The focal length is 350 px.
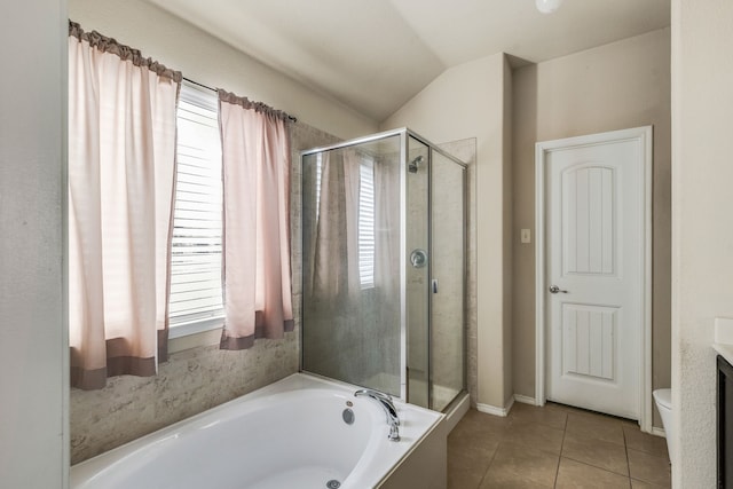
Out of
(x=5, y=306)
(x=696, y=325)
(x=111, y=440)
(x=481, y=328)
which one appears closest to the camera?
(x=5, y=306)

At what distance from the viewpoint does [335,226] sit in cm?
227

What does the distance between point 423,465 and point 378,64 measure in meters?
2.47

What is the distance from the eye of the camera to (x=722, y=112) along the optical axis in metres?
1.17

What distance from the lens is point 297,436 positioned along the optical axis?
1.90 meters

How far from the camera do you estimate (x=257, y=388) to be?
208 centimetres

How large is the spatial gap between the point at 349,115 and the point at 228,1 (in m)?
1.26

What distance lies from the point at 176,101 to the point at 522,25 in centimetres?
220

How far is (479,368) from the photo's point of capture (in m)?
2.69

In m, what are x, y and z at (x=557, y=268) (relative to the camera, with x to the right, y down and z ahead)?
(1.50, 0.19, 2.73)

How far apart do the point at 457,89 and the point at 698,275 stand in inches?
83.4

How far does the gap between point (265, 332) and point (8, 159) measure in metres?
1.81

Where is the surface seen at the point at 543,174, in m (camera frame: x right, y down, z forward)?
(1.39, -0.55, 2.73)

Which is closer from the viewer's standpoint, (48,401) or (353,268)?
(48,401)

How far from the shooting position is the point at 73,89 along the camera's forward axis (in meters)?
1.29

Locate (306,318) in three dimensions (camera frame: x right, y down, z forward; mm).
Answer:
(-413, 511, 2389)

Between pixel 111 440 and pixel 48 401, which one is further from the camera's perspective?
pixel 111 440

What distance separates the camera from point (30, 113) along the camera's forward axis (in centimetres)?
38

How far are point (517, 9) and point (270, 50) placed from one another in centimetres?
155

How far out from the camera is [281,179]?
212 centimetres

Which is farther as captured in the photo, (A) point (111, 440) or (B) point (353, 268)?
(B) point (353, 268)

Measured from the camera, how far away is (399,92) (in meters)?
2.88

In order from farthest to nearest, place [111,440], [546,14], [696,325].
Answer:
[546,14] → [111,440] → [696,325]
